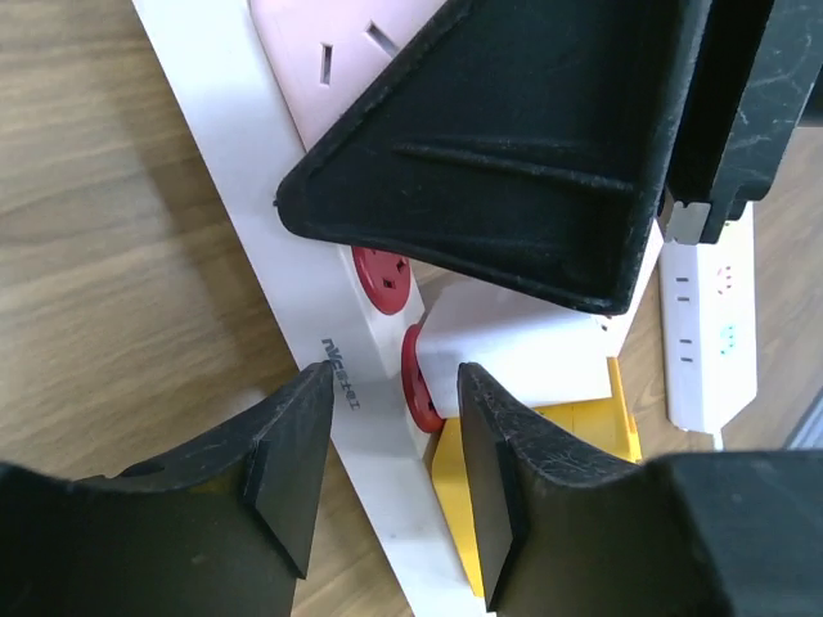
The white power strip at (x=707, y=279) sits 25.6 centimeters from the gripper's fingertips.
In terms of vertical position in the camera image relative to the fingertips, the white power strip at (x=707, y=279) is further up.
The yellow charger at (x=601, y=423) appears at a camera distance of 14.2 centimeters.
